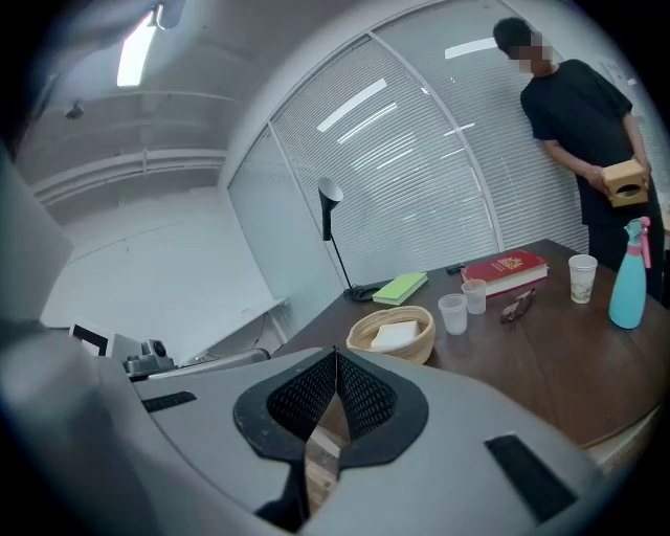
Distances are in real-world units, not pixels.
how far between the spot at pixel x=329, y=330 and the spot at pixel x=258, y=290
147 cm
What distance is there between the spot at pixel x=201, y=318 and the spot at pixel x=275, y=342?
87 cm
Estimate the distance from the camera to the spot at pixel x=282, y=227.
140 cm
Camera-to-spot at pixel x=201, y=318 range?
131 cm
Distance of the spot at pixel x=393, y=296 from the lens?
61 cm
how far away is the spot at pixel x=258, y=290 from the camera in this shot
178 cm
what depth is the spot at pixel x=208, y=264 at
148 cm
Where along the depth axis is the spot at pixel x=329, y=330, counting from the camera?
63 cm
